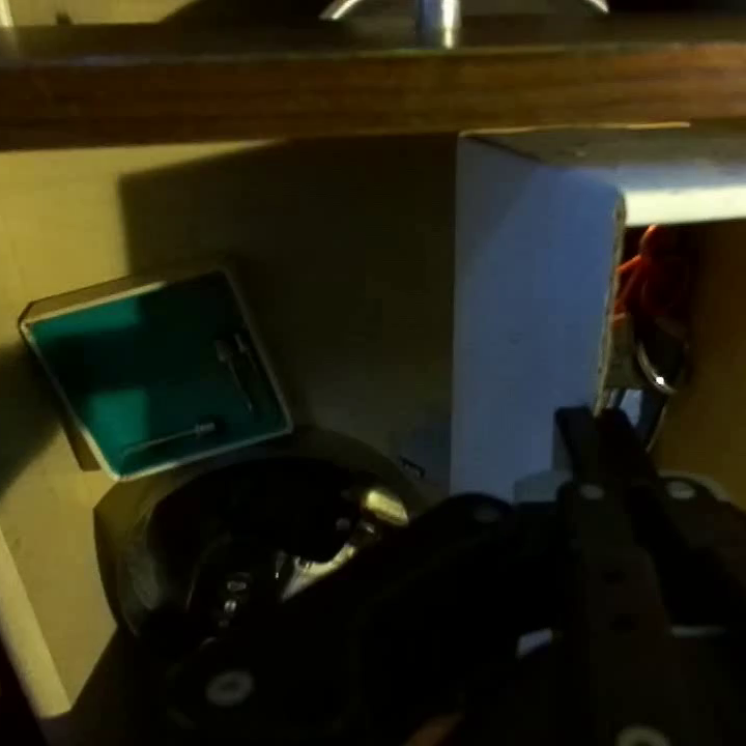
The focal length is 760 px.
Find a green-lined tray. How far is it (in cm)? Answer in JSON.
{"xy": [158, 363], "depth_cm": 27.8}
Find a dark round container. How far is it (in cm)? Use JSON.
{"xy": [251, 548], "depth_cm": 31.4}
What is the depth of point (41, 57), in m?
0.140
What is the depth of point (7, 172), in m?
0.245
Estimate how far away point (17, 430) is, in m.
0.247
